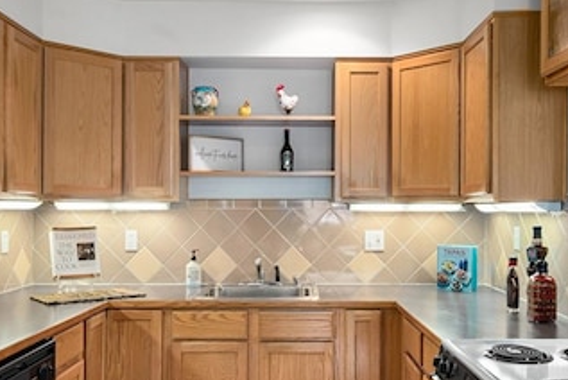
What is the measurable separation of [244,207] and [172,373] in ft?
3.43

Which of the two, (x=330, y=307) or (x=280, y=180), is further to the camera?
(x=280, y=180)

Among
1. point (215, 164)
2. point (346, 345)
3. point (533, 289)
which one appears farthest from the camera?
point (215, 164)

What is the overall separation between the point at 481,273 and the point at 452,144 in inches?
35.5

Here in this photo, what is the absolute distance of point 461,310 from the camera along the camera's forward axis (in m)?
2.76

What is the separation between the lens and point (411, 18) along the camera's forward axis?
3.43m

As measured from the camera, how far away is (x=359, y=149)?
3503 mm

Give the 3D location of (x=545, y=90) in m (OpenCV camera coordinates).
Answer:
(1.11, -0.42, 2.68)

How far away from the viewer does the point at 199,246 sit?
149 inches

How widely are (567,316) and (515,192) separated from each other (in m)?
0.54

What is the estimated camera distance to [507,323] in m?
2.43

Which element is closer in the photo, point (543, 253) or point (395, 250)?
point (543, 253)

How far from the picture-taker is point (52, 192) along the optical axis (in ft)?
10.9

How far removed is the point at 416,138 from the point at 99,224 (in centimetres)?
186

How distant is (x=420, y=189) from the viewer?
3.32 metres

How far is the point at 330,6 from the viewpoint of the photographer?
11.7ft

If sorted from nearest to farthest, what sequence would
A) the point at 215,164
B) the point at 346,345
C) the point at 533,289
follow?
1. the point at 533,289
2. the point at 346,345
3. the point at 215,164

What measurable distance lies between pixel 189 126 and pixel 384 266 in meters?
1.39

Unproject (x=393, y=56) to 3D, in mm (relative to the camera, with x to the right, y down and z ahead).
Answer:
(602, -728, 3519)

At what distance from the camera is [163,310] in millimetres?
3209

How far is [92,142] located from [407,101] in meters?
1.66

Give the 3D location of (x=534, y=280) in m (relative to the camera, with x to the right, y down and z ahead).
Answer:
(1.00, 0.36, 2.50)
